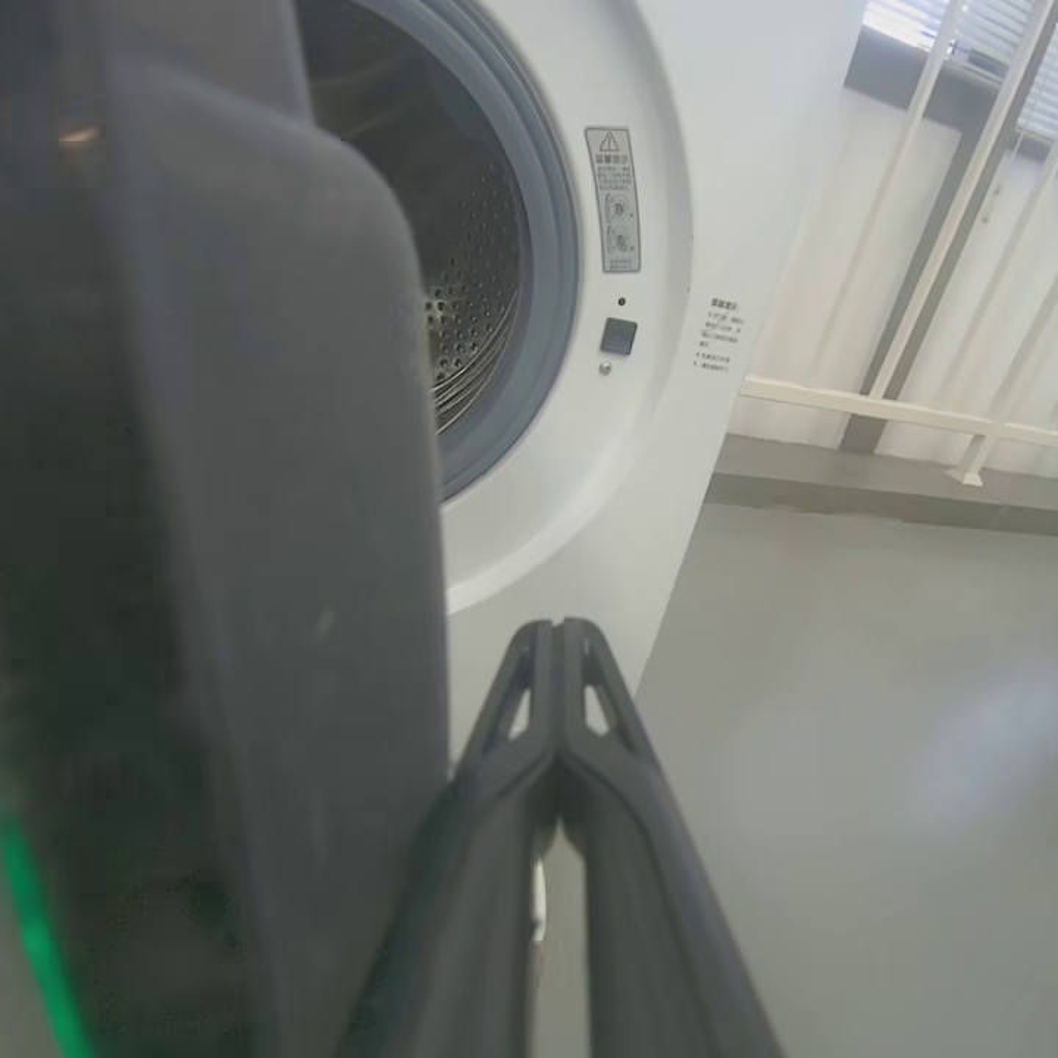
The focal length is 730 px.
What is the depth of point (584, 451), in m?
0.507
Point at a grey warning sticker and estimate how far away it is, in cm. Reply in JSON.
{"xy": [613, 199], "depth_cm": 42.9}
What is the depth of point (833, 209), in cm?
133.7
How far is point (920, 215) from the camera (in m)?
1.395
